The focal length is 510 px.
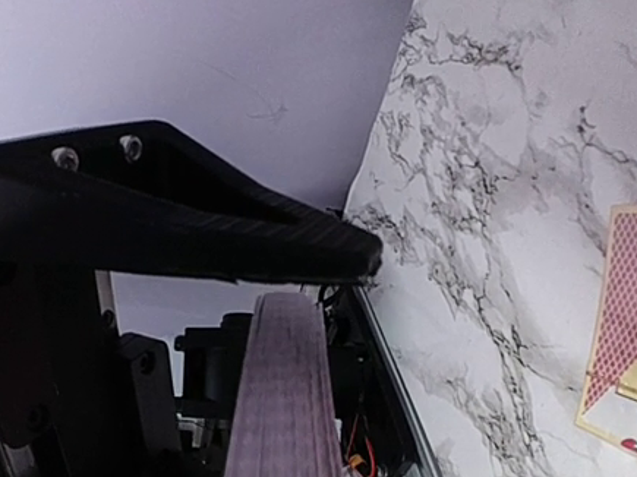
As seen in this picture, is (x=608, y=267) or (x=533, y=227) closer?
(x=608, y=267)

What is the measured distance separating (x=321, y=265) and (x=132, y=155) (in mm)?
59

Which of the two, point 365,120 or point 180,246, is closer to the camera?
point 180,246

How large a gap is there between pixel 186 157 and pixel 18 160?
0.135ft

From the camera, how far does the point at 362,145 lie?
53.8 centimetres

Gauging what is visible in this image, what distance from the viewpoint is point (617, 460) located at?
0.173m

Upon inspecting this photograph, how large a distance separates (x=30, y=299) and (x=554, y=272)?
0.741ft

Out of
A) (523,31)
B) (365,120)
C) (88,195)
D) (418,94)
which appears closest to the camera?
(88,195)

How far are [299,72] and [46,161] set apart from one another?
425 mm

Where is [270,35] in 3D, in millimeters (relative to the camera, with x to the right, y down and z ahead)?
(-43, -194, 456)

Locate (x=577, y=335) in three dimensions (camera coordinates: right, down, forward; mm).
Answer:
(121, 43, 211)

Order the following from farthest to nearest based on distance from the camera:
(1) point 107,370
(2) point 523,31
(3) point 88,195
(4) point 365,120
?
(4) point 365,120, (2) point 523,31, (1) point 107,370, (3) point 88,195

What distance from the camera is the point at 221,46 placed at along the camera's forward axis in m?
0.452

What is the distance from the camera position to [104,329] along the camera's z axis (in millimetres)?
135

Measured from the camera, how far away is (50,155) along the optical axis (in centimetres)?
9.2

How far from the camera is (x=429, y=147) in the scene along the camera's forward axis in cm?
36.9

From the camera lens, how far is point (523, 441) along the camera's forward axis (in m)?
0.230

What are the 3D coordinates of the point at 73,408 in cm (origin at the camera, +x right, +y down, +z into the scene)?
(-6.7, 4.7, 12.2)

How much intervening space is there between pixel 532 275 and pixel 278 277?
0.673 feet

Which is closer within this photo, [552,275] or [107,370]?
[107,370]

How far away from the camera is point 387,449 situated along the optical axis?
344 mm

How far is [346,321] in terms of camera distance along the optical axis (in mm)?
453

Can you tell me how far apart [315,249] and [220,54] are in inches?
16.69
